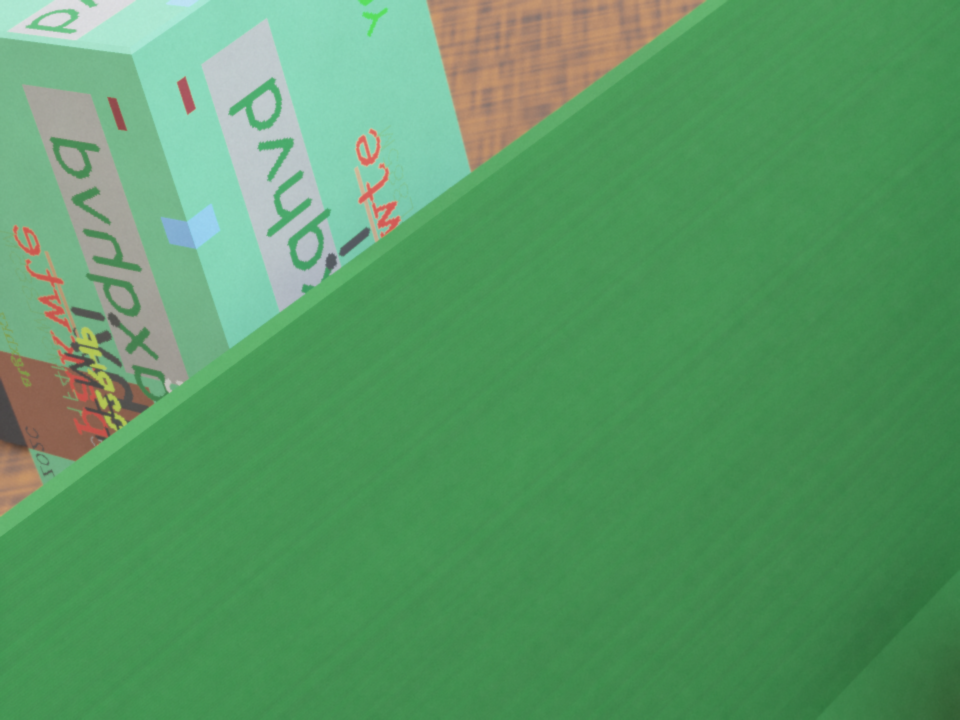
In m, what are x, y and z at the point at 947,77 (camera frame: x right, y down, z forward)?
(0.099, -0.060, 0.520)

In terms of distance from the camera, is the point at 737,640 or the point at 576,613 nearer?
the point at 576,613

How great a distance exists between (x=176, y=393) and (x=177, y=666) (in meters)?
0.045

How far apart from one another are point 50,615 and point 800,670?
209 mm

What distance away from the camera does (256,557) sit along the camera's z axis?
400 millimetres

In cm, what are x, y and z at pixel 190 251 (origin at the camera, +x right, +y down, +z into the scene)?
(-4.8, -1.8, 40.5)

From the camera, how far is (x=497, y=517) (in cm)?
44.2

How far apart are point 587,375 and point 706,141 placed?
51 millimetres

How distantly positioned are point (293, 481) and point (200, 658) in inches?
1.28

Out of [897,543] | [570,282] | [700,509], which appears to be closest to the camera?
[570,282]

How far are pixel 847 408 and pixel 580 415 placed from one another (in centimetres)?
8.8

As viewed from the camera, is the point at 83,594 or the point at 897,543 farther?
the point at 897,543

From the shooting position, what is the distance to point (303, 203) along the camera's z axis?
16.64 inches

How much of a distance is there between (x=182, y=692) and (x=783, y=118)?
0.171 meters

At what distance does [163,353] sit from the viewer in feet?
1.402

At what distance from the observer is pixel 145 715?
0.389m

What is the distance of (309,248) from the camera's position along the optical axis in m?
0.426

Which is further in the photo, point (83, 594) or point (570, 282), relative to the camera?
point (570, 282)

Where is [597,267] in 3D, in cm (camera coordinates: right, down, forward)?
(2.2, -1.7, 44.8)

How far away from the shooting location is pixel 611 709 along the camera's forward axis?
480mm

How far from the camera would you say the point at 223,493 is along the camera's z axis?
0.391m

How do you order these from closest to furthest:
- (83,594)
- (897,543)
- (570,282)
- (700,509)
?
1. (83,594)
2. (570,282)
3. (700,509)
4. (897,543)

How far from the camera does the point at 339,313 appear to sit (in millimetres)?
401
